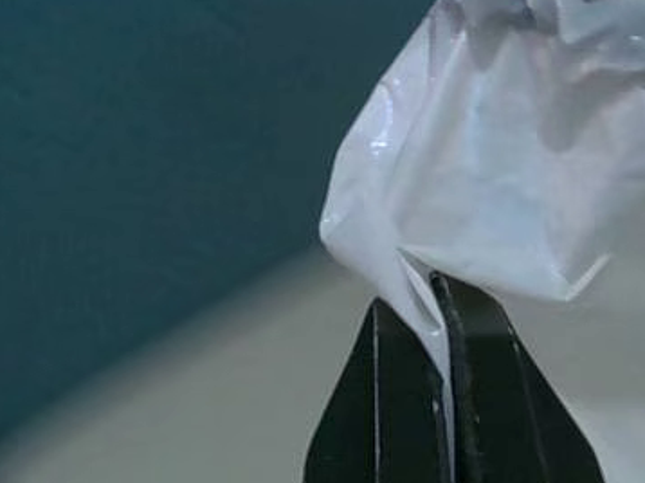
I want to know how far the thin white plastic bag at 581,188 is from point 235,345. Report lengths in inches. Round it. 31 in
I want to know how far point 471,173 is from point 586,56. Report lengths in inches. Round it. 1 in
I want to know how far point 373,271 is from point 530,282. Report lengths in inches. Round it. 1 in
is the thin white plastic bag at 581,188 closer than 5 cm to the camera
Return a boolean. false
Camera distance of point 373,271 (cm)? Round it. 10 cm
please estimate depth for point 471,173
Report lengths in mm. 108 mm
